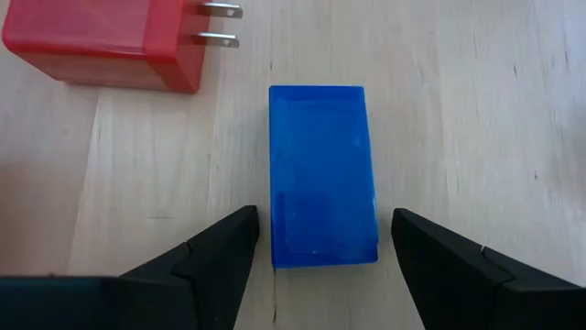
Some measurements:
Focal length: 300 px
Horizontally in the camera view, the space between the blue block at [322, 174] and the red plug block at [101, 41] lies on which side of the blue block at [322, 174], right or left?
left
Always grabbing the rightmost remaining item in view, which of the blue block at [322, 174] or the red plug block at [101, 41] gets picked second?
the red plug block
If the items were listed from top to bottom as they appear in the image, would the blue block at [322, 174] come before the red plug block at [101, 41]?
no
